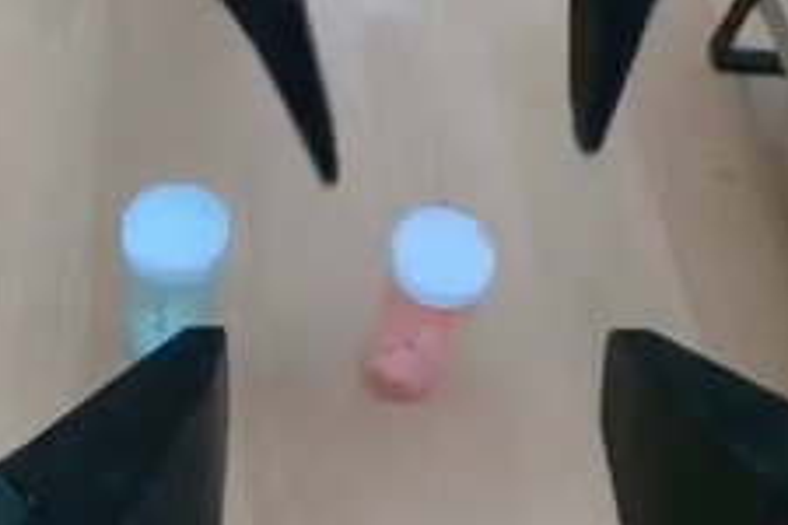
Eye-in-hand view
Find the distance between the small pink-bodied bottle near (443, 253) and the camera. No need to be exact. 29 centimeters
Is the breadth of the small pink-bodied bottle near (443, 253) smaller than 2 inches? Yes
